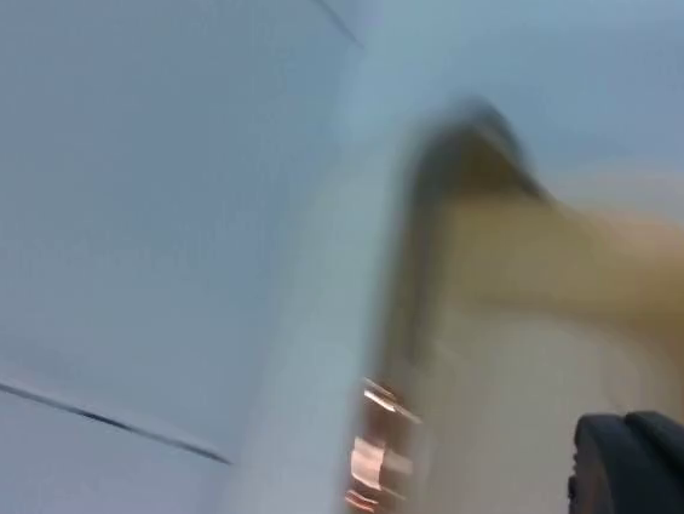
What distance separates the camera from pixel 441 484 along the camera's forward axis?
499 millimetres

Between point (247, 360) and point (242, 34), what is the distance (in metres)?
0.281

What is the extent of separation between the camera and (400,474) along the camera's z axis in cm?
51.5

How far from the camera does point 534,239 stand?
524 mm

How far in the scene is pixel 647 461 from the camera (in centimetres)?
10.0

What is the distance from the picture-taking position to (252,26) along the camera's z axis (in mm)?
642

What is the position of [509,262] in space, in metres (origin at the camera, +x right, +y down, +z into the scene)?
(0.118, 0.004, 0.529)

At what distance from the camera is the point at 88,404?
51.9 centimetres

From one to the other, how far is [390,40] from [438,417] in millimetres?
333

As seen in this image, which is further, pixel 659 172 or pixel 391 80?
pixel 391 80

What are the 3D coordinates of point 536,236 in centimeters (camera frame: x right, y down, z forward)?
(13.7, -1.4, 52.4)

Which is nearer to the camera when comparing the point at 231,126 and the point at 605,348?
the point at 605,348

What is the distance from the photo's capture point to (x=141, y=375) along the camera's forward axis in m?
0.555

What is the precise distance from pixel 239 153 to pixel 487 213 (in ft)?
0.720

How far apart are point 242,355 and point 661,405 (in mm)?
342

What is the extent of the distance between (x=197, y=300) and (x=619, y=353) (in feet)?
1.047

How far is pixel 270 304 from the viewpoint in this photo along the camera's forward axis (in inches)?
26.58

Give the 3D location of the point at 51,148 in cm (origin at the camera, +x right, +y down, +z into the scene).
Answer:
(-18.9, -7.1, 48.5)

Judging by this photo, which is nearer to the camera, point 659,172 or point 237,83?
point 659,172

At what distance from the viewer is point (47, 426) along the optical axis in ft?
1.618

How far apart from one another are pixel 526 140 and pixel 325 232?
18.2 centimetres
